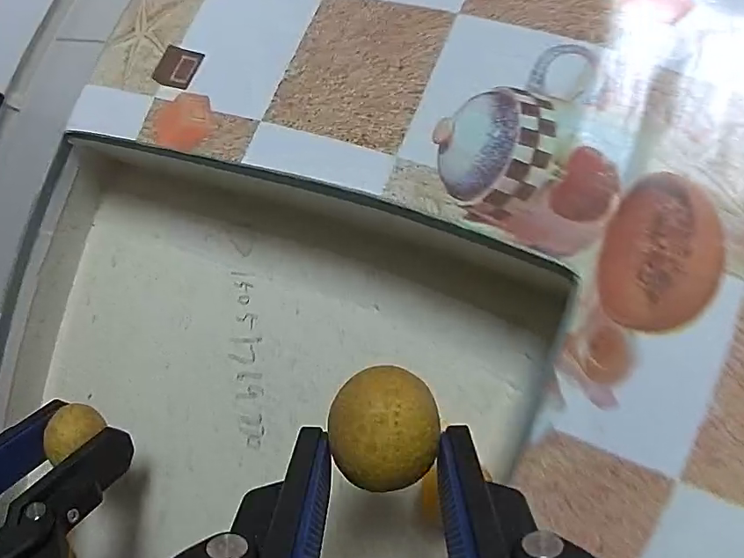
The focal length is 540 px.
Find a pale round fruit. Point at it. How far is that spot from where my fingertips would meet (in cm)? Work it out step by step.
Where the fingertips would meet: at (385, 458), depth ≈ 12.9 cm
Pale round fruit: at (382, 424), depth ≈ 10.8 cm
Ahead = object depth - fingertip depth = 10.8 - 12.9 = -2.1 cm
Right of the fingertips ≈ -0.1 cm
Down from the fingertips ≈ -1.3 cm
Straight-line distance = √(ahead² + right² + down²) = √((-2.1)² + (-0.1)² + (-1.3)²) = 2.5 cm
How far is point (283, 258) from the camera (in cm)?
18.8
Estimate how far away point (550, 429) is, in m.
0.159
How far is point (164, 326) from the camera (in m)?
0.202
